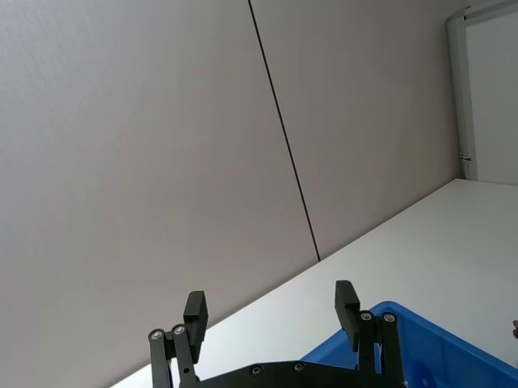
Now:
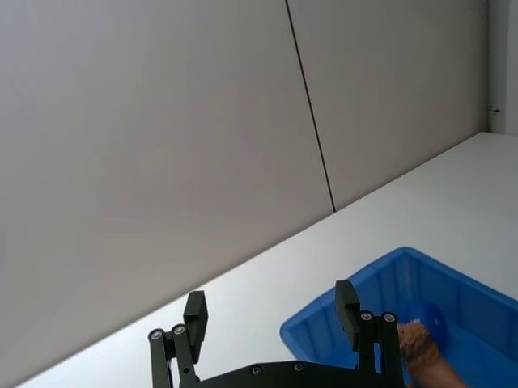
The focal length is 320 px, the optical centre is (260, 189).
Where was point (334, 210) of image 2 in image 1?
[319, 259]
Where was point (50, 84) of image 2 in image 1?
[36, 143]
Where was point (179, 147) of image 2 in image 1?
[162, 201]
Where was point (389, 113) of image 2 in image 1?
[368, 163]
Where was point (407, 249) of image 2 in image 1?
[391, 303]
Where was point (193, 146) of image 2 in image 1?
[177, 200]
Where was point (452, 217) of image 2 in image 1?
[434, 265]
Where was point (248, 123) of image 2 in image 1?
[231, 176]
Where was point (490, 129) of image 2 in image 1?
[465, 176]
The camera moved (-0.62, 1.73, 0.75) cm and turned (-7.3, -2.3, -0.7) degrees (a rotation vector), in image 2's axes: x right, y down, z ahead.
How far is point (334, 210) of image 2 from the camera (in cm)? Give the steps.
In image 1: (319, 259)
Lens distortion: small
Corrected for the turn = (319, 259) rotated by (7.3, 2.3, 0.7) degrees = (331, 218)
Parallax in y = 218 - 210 = 8 px, too small to triangulate
Depth by eye ~ 61.1 cm
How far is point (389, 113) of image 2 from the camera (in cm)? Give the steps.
In image 1: (368, 163)
Lens distortion: small
Corrected for the turn = (368, 163) rotated by (7.3, 2.3, 0.7) degrees = (385, 122)
Parallax in y = 122 - 113 = 9 px, too small to triangulate
Depth by eye ~ 60.2 cm
